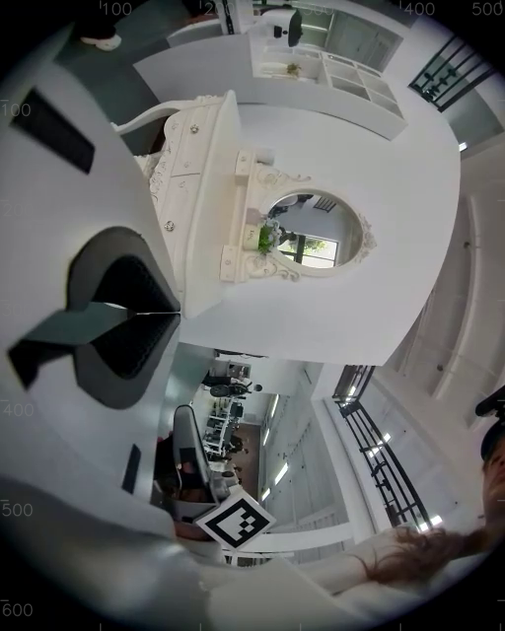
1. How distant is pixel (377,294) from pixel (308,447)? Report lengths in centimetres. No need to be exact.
349
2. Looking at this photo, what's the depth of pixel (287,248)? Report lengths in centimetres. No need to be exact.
78
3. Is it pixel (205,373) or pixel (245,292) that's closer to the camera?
pixel (245,292)
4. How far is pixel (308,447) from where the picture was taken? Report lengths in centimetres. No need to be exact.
247
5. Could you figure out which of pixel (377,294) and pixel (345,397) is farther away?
pixel (345,397)
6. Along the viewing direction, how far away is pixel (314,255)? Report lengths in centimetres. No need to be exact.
78
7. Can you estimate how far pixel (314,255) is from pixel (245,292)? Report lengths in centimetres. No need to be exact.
45
